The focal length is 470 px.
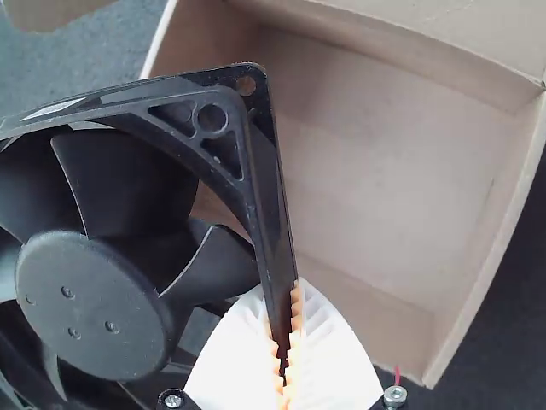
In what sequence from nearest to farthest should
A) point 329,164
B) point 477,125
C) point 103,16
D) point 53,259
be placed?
point 53,259 → point 477,125 → point 329,164 → point 103,16

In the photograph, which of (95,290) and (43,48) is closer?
(95,290)

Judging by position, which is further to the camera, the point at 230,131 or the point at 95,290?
the point at 95,290

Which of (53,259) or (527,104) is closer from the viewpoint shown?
(53,259)

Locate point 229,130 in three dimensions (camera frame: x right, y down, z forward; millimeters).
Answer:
(-11, -18, 100)

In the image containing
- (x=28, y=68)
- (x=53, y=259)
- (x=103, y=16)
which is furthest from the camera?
(x=28, y=68)

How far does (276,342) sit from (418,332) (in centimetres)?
12.5

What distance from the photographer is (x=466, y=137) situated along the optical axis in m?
0.234

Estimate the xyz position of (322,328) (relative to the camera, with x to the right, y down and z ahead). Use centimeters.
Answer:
(1.1, 3.0, 12.2)

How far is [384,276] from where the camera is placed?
0.848 ft

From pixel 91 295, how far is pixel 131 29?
25.4cm

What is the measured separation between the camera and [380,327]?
220 mm

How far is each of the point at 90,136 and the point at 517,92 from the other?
16.4 centimetres

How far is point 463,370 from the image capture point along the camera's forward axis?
24.6cm

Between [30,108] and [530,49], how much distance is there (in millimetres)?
395

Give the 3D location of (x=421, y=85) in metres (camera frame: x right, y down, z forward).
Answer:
(0.078, -0.071, 0.239)

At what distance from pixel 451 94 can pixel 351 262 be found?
0.366 feet

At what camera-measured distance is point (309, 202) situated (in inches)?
10.69

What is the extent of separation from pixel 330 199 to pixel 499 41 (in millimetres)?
147

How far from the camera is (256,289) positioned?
0.444 ft

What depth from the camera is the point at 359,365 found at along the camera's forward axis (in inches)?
4.29

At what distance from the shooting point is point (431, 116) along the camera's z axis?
240 millimetres

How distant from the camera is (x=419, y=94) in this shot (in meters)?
0.241
